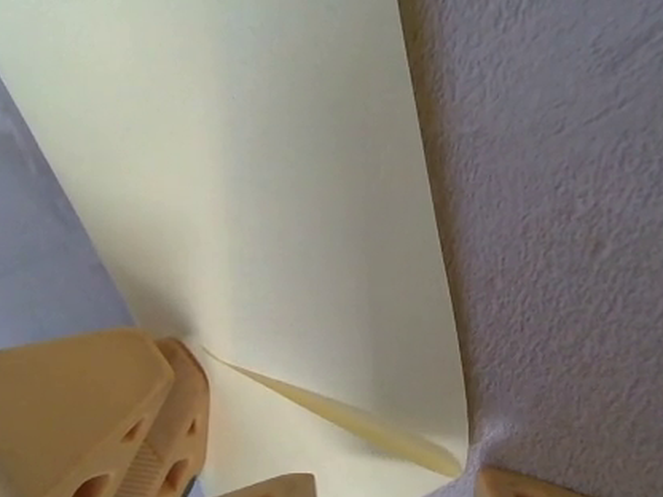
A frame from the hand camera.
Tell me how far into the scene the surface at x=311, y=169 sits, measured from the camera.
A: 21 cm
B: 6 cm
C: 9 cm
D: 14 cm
C
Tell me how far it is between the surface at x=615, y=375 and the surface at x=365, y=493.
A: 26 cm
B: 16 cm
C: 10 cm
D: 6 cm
D
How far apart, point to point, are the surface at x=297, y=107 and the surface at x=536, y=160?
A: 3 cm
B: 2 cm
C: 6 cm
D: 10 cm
A
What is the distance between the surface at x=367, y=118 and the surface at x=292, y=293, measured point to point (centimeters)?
4 cm
